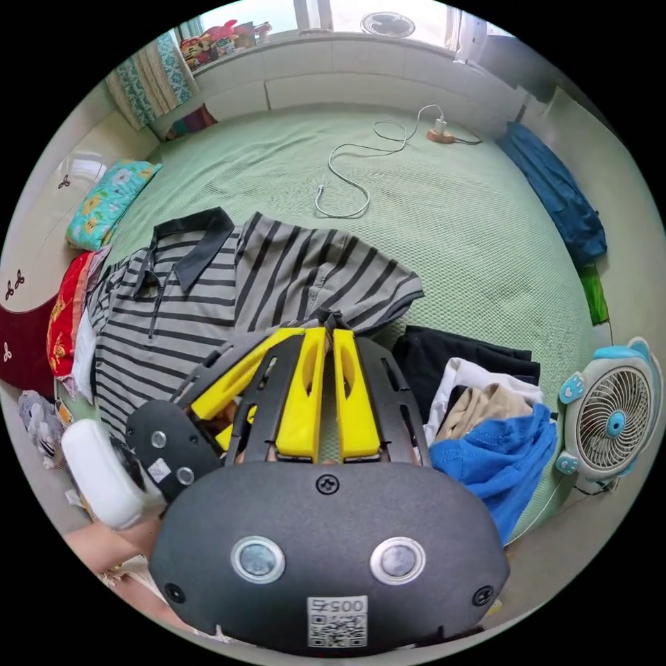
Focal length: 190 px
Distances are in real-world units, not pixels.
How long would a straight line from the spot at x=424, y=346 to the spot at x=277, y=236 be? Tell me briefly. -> Around 24.7 centimetres, point to point.
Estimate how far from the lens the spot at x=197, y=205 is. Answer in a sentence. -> It's about 35.1 centimetres away.
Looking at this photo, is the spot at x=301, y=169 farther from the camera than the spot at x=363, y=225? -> yes
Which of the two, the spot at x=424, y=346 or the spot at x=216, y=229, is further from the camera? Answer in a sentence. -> The spot at x=216, y=229 is further.
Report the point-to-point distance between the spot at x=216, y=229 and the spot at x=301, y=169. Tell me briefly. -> roughly 26.4 centimetres
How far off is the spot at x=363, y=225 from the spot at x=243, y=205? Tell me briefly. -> About 27.4 centimetres, straight-line.
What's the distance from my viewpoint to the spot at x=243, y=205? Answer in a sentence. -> Its depth is about 34.2 centimetres.
